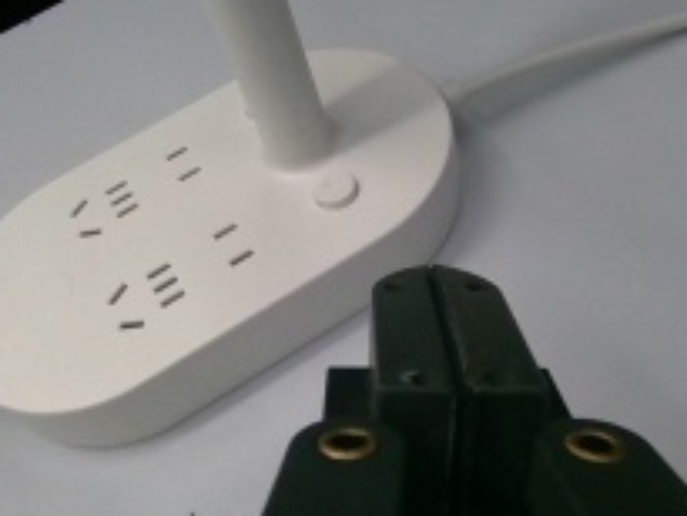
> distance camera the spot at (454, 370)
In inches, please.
3.2 inches.
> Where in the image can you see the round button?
(333, 189)
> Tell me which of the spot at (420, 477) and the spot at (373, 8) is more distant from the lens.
The spot at (373, 8).
